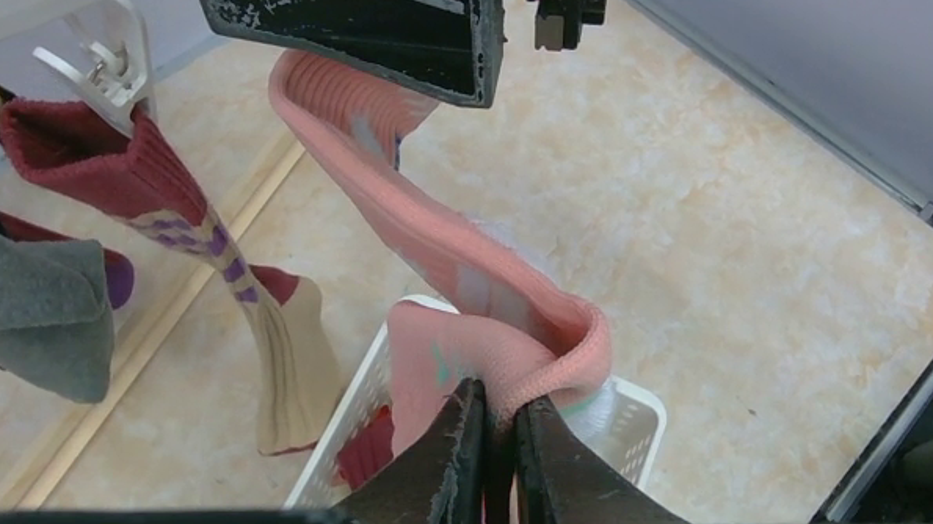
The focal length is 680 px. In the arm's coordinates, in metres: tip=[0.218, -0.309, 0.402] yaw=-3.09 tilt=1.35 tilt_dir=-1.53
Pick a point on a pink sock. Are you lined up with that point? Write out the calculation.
Pink sock: at (452, 247)
Where the gripper would land, going straight down: (500, 397)
Error right in the image ≈ -0.011 m
Error up in the image ≈ 0.039 m
Image right, in the arm's axes = (cos(yaw), sin(yaw)) = (cos(-3.09), sin(-3.09)) = (-0.999, -0.052)
Image up, in the arm's axes = (-sin(yaw), cos(yaw)) = (0.052, -0.999)
Move = error right × image right + error up × image up = -0.011 × (-0.999, -0.052) + 0.039 × (0.052, -0.999) = (0.013, -0.038) m
Target = tip + move = (0.218, -0.309) + (0.013, -0.038) = (0.231, -0.347) m
Distance to move = √(0.013² + (-0.038)²) = 0.040 m
Lined up (within 0.02 m)? 0.040 ≥ 0.02, so no
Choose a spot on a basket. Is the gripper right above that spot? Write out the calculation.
Basket: at (624, 405)
Where the gripper would land, going straight down: (500, 397)
Error right in the image ≈ 0.107 m
Error up in the image ≈ 0.113 m
Image right, in the arm's axes = (cos(yaw), sin(yaw)) = (cos(-3.09), sin(-3.09)) = (-0.999, -0.052)
Image up, in the arm's axes = (-sin(yaw), cos(yaw)) = (0.052, -0.999)
Move = error right × image right + error up × image up = 0.107 × (-0.999, -0.052) + 0.113 × (0.052, -0.999) = (-0.101, -0.118) m
Target = tip + move = (0.218, -0.309) + (-0.101, -0.118) = (0.117, -0.427) m
Distance to move = √((-0.101)² + (-0.118)²) = 0.155 m
Lined up (within 0.02 m)? 0.155 ≥ 0.02, so no
